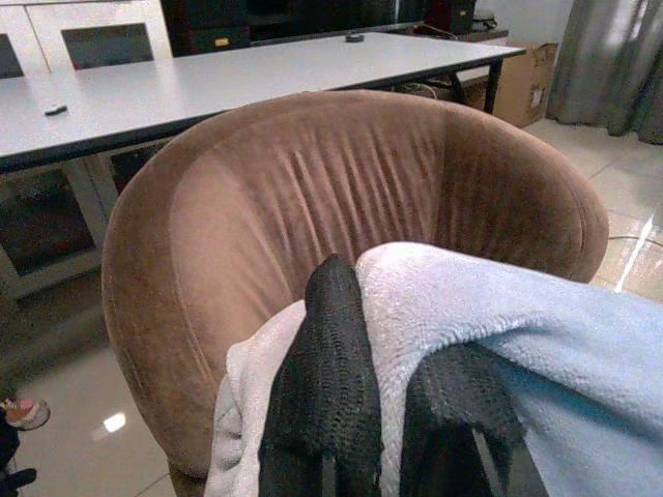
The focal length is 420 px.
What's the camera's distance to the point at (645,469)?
Maybe 2.9 inches.
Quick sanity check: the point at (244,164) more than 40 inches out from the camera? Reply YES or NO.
NO
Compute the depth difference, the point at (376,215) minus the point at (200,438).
My estimate is 12.4 inches.
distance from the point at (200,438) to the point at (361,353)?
19.7 inches
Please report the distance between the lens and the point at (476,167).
31.8 inches or so.
